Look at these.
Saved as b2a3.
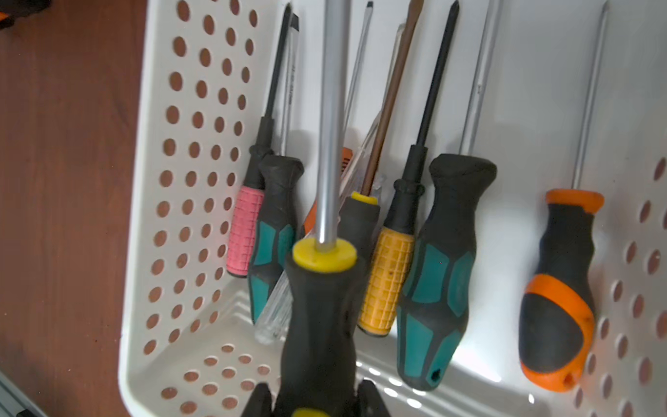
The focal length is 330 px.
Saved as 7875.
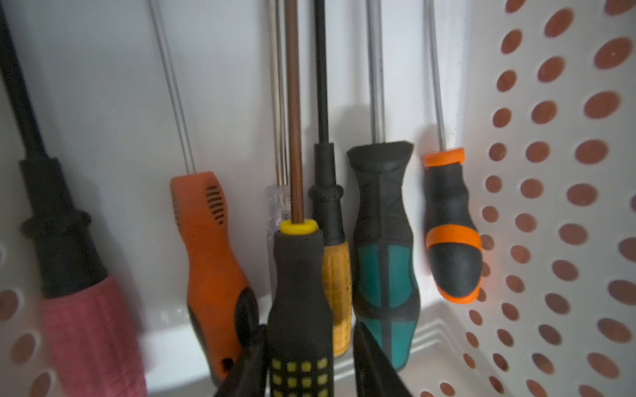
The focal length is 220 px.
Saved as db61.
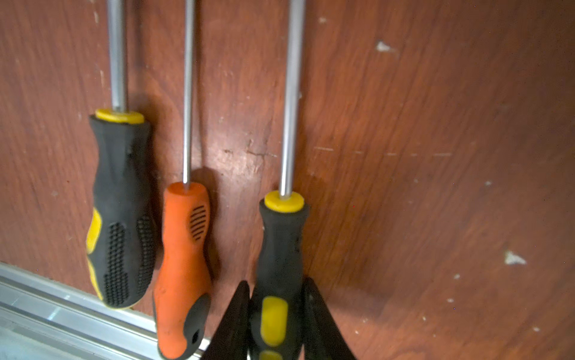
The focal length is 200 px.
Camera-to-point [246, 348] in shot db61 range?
8 cm.

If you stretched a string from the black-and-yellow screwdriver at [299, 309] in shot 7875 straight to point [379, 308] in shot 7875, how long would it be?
4 cm.

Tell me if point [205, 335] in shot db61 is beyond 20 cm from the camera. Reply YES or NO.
NO.

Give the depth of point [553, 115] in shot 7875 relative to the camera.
9 cm.

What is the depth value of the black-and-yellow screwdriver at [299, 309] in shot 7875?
8 cm.

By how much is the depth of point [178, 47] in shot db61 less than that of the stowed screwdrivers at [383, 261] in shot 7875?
2 cm.

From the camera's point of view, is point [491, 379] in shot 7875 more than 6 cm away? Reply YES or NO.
YES.

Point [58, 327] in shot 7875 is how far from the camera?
8 cm.

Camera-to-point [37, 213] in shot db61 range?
11 cm.

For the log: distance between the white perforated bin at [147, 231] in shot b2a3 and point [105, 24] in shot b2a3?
23 cm.

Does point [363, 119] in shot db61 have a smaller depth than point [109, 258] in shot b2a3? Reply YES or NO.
YES.

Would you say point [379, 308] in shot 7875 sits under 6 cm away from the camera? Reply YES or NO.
NO.

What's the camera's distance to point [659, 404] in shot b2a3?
10 cm.

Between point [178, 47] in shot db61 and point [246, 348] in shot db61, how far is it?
11 cm.

